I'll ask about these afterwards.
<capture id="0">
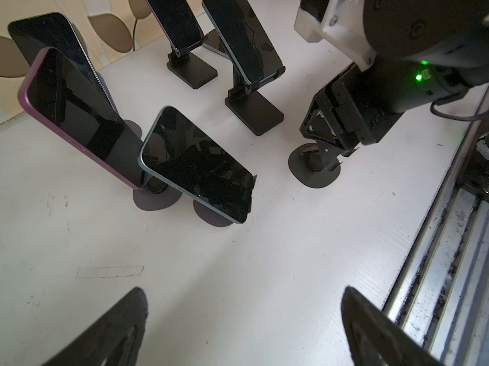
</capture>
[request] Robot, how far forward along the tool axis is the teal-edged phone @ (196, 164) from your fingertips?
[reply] 14.7 cm
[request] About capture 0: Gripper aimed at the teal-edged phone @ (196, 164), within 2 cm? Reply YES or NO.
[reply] NO
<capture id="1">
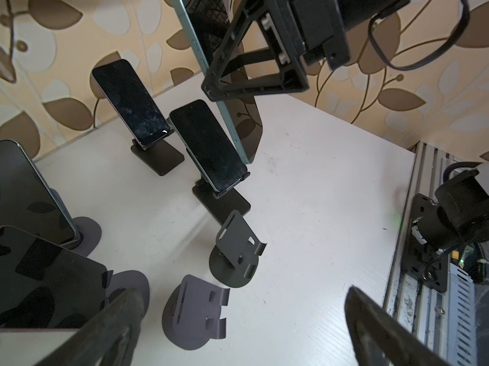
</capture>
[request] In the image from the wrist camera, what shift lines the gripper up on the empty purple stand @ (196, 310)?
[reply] left: 5.7 cm and down: 15.7 cm
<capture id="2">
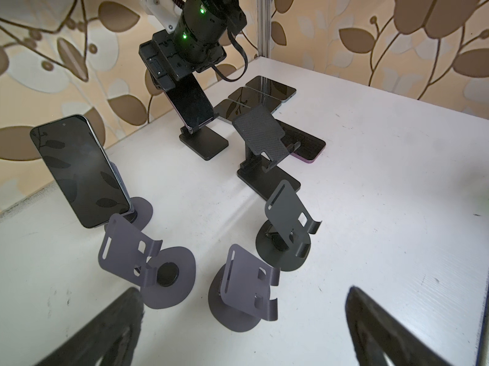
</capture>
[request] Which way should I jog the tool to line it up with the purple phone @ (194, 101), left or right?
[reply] left
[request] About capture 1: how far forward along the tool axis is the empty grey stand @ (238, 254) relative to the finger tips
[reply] 16.0 cm
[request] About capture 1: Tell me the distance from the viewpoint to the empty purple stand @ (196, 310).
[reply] 25.1 cm
